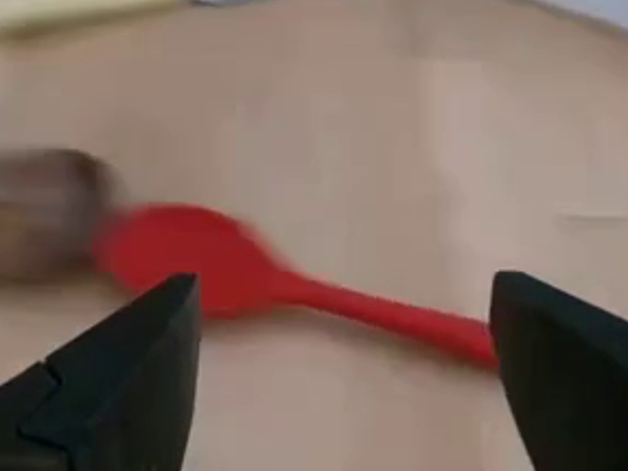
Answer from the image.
camera-to-spot at pixel <29, 20> minus camera-to-spot at pixel <462, 412> (centimetres)? Answer in a sentence.
Subtracting the depth of the spot at pixel <462, 412> from that of the spot at pixel <29, 20> gives 9.5 centimeters.
Is the spot at pixel <482, 327> at a shallower depth than the spot at pixel <47, 44>?
yes
As seen in the photo, which lies farther from the camera: the red spoon at pixel <226, 268> or the spot at pixel <25, 397>? Answer in a sentence.
Seen from the camera, of the red spoon at pixel <226, 268> and the spot at pixel <25, 397> the further one is the red spoon at pixel <226, 268>.
In this picture, how far from the camera is the spot at pixel <18, 185> (centimetres)? Answer in a sentence.
In camera coordinates, the spot at pixel <18, 185> has a depth of 25.4 centimeters.
Depth of the spot at pixel <373, 281> from the viewer (centimetres)? Answer in a sentence.
The range from the camera to the spot at pixel <373, 281> is 26.6 centimeters.
Measure the straight-line distance from the red spoon at pixel <226, 268> to the spot at pixel <482, 327>. (Unit: centimetres) Answer in a sentence.
Taking depth into account, the red spoon at pixel <226, 268> and the spot at pixel <482, 327> are 9.0 centimeters apart.
Measure the straight-line distance from the spot at pixel <25, 397> to the spot at pixel <18, 185>. (Unit: centimetres) Answer in a sentence.
The actual distance between the spot at pixel <25, 397> and the spot at pixel <18, 185> is close to 20.7 centimeters.
Determine the distance from the spot at pixel <373, 281> to the spot at pixel <29, 20>. (Unit: centimetres) Answer in a sentence.
The 3D distance between the spot at pixel <373, 281> and the spot at pixel <29, 20> comes to 21.3 centimeters.
